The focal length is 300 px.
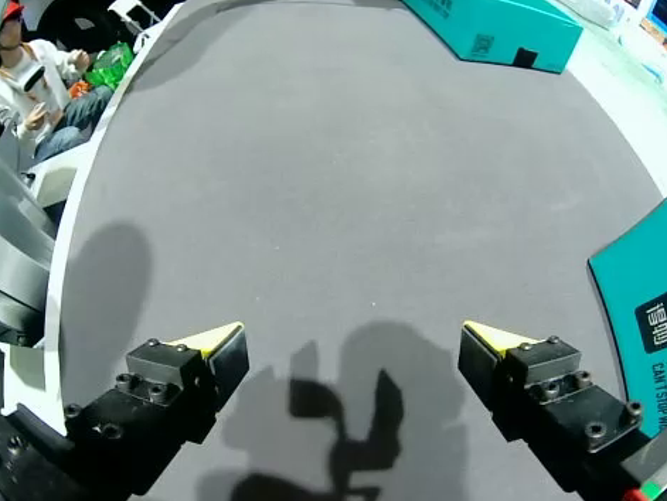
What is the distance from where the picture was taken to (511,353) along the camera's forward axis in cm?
7.5

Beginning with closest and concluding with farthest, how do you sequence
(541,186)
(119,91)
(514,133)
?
(541,186)
(514,133)
(119,91)

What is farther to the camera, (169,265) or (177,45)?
(177,45)

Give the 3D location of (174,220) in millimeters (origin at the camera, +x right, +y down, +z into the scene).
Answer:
(-168, -29, 284)

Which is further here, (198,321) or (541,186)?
(541,186)

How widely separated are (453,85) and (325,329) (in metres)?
0.397

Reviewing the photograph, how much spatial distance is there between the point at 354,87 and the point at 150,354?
404mm

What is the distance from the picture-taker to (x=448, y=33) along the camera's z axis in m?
0.428

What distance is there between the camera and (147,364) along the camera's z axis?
7.1 centimetres

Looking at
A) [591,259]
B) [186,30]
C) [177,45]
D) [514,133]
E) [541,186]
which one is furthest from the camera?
[186,30]

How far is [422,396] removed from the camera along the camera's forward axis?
216 mm

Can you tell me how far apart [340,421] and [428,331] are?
0.104 metres

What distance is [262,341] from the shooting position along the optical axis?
237 mm

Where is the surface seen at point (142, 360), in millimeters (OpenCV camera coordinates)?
(-56, 34, 71)

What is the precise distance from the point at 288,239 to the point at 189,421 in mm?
214

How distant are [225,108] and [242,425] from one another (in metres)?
0.373

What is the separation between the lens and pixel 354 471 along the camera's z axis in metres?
0.191

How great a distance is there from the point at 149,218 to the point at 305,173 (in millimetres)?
182

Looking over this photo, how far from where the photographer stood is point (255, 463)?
0.632ft

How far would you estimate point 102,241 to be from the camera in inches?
10.74

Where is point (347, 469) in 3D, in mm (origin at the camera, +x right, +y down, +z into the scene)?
(8, 174, 192)

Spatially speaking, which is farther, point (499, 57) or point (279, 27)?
point (279, 27)

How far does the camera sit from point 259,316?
24.6 centimetres
